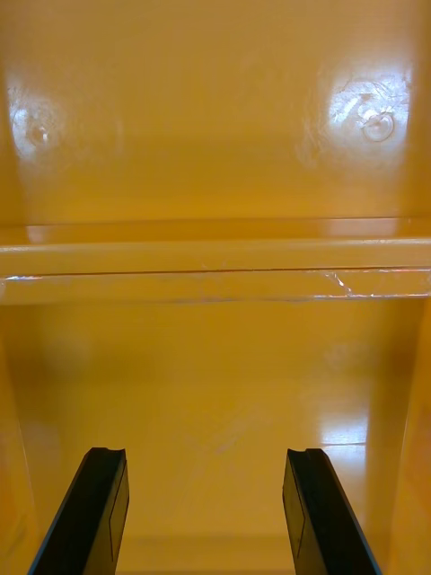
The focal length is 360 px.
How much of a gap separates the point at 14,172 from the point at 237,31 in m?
0.161

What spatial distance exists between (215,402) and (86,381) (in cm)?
9.7

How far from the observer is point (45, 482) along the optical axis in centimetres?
28.7

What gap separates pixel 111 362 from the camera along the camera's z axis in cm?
25.9

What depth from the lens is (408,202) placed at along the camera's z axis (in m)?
0.231

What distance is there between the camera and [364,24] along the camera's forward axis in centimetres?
20.3

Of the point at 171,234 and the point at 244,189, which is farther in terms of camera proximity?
the point at 244,189

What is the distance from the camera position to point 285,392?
0.266 metres

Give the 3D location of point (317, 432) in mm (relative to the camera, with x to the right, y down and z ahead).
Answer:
(86, 114, 276)

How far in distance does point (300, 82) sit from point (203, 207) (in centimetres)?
9.4

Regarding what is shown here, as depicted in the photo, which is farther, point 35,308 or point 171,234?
point 35,308

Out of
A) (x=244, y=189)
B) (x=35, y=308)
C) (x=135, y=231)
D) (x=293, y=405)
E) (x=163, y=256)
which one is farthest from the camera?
(x=293, y=405)

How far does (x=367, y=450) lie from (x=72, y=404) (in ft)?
0.770

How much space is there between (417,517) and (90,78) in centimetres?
38.7

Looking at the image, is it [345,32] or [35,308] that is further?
[35,308]

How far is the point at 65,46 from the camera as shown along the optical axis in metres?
0.206

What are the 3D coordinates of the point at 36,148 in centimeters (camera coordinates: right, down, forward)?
(-10.8, -8.7, 22.1)

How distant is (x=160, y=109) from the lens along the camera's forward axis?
0.215 meters

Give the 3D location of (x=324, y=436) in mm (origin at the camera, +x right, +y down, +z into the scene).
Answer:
(92, 117, 277)

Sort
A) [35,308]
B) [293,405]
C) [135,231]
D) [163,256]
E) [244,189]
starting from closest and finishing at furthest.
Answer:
[163,256] < [135,231] < [244,189] < [35,308] < [293,405]

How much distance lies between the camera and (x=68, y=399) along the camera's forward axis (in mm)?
267

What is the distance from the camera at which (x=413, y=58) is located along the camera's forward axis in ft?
0.683

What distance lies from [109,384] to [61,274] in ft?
0.386
